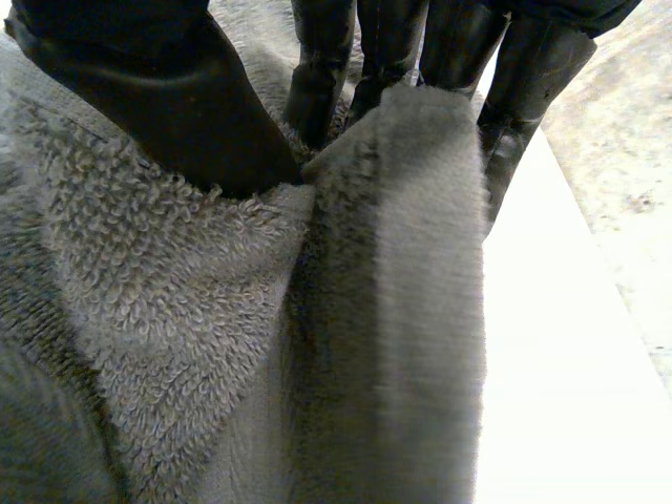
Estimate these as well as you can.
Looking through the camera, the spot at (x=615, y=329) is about 19.3 inches away.
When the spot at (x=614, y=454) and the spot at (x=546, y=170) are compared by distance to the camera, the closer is the spot at (x=614, y=454).
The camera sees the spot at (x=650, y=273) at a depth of 21.6 inches.
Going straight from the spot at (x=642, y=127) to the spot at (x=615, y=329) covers 10.7 inches.
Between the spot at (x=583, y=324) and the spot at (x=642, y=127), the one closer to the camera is the spot at (x=583, y=324).
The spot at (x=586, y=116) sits 23.1 inches from the camera.
